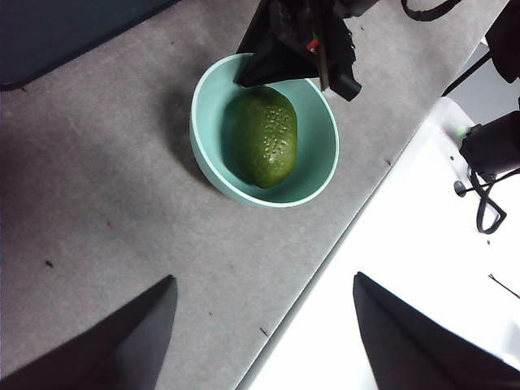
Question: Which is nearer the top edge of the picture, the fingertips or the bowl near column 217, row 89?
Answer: the bowl near column 217, row 89

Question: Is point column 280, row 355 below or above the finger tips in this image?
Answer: below

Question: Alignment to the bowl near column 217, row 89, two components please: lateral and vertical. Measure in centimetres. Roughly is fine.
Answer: left 4 cm / up 5 cm

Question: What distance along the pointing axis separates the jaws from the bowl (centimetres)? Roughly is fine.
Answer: 20 cm

